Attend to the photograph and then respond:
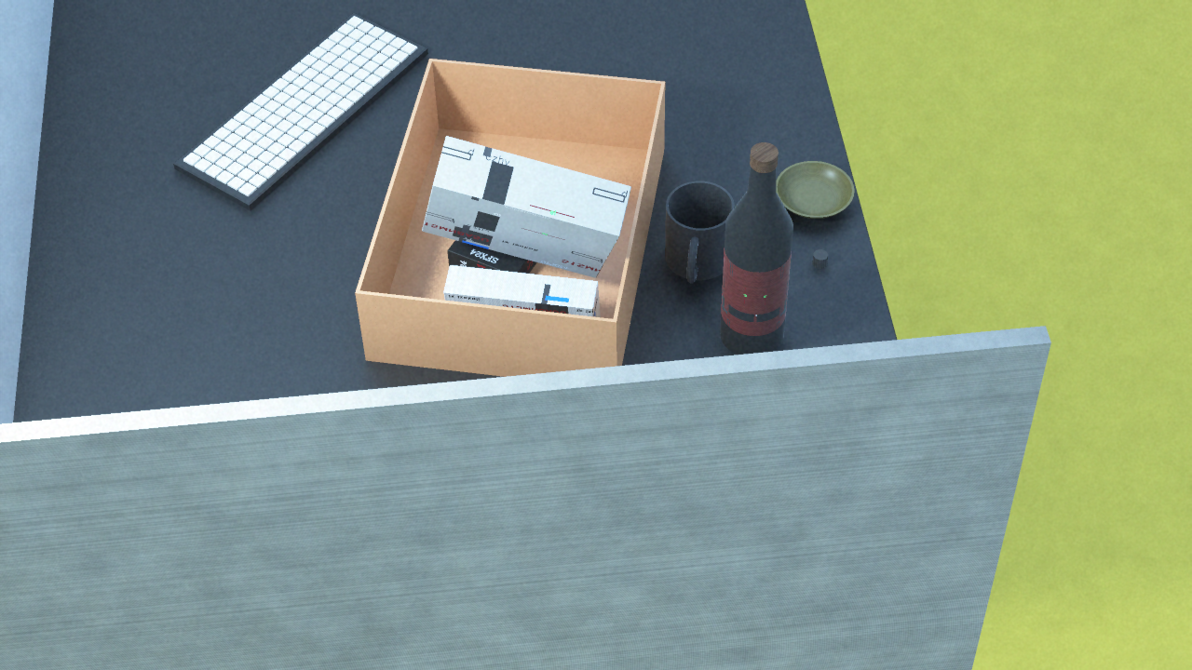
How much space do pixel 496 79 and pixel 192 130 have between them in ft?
1.37

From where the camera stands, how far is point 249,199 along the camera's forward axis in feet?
8.36

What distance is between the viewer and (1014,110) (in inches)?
148.08

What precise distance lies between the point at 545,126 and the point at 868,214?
1.13m

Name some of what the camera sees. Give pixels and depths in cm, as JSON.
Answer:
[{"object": "box", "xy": [525, 207], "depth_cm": 223.8}, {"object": "bowl", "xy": [815, 189], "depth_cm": 256.0}]

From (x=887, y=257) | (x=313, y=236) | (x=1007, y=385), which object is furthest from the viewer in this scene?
(x=887, y=257)

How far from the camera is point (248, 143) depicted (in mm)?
2610

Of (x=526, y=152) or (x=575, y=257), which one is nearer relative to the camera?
(x=575, y=257)

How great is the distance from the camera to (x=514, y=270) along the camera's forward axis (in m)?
2.44

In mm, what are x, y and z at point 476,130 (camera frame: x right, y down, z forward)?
(-155, -266, 2635)

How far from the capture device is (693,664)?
7.059 ft

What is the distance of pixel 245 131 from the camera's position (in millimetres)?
2625

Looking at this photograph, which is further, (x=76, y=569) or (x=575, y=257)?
(x=575, y=257)

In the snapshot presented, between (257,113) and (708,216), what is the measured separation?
2.023 feet

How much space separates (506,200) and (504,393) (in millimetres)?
505

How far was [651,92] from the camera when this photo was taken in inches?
99.82

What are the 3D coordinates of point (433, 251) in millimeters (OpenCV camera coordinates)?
(-200, -103, 2502)

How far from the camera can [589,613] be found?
2.05 metres
